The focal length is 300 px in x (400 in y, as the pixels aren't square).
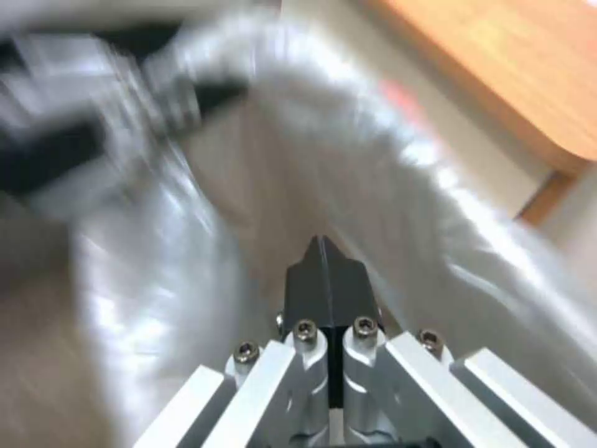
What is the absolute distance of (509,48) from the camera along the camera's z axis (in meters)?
0.270

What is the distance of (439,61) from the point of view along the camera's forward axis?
252 millimetres

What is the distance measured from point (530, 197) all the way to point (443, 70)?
4.16 inches

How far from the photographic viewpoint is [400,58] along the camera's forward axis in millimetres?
300

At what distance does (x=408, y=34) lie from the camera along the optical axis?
0.882 feet

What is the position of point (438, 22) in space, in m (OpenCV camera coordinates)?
(0.124, -0.136, 0.270)

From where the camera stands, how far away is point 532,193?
0.242 meters

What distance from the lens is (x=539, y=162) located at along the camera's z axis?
0.230m

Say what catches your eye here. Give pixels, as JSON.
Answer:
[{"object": "bag", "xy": [348, 124]}]

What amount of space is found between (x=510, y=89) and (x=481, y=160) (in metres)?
0.051

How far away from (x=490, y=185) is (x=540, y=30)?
5.96 inches

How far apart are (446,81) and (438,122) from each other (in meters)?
0.030

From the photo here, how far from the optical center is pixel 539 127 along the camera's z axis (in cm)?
20.9

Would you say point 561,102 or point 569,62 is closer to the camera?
point 561,102

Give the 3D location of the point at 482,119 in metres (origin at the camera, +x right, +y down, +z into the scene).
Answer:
(0.155, -0.067, 0.256)

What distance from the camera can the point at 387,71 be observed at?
12.51 inches
